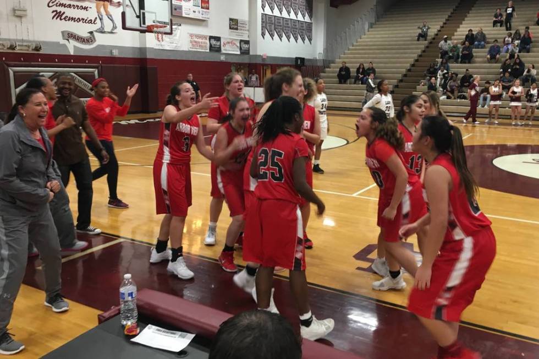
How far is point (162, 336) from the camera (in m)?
2.86
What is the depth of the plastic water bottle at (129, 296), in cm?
303.3
